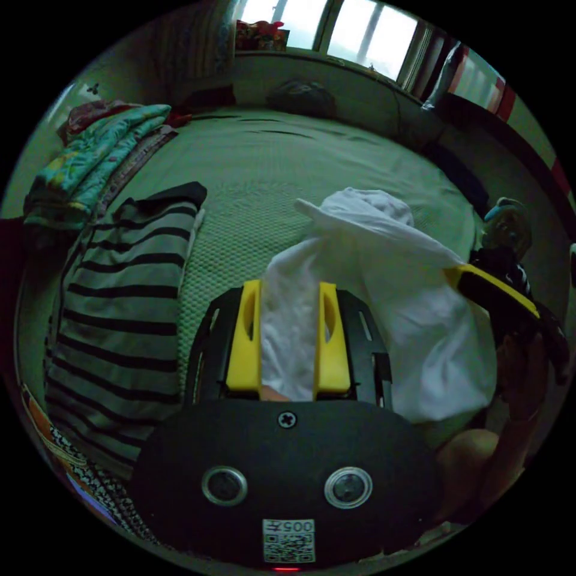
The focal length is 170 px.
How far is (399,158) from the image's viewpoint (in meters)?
0.50

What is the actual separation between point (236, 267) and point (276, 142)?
1.341ft

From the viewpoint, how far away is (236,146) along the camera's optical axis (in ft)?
1.04

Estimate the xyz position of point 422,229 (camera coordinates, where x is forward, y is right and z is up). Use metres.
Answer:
(0.280, 0.284, 0.136)

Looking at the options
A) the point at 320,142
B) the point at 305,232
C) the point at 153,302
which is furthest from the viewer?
the point at 320,142

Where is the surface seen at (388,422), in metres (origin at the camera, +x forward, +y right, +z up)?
(0.043, 0.035, -0.046)

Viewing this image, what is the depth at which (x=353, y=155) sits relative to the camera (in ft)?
1.25

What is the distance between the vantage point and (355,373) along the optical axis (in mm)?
66

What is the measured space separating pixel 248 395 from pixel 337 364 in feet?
0.13

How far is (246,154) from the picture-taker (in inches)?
11.69

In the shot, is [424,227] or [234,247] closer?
[234,247]

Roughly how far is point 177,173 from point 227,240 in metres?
0.26

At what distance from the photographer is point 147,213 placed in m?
0.16

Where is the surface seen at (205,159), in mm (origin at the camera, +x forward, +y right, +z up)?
(279, -189, 297)

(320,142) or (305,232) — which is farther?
(320,142)

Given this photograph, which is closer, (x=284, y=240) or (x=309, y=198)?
(x=284, y=240)

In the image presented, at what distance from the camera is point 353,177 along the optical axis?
307mm

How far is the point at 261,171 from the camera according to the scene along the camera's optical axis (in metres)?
0.27

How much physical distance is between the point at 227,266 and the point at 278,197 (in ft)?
0.46

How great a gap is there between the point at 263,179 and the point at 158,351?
0.966 ft

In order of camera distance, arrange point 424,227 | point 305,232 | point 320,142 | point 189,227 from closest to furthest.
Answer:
1. point 189,227
2. point 305,232
3. point 424,227
4. point 320,142

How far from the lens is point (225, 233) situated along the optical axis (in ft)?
0.63

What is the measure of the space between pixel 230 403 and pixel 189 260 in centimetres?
17.4
